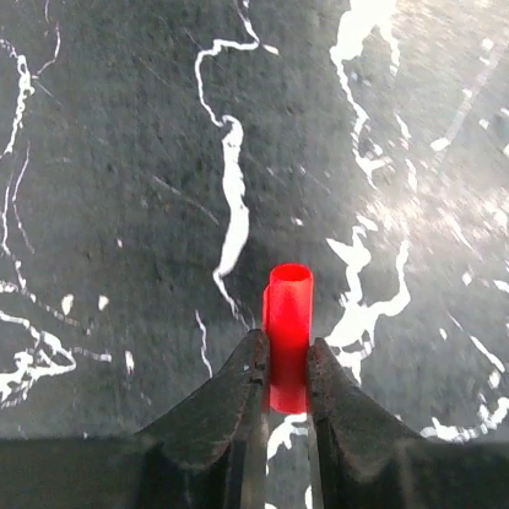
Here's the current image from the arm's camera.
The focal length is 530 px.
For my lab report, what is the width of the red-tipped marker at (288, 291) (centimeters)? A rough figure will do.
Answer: 1
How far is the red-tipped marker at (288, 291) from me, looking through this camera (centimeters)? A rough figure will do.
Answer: 13
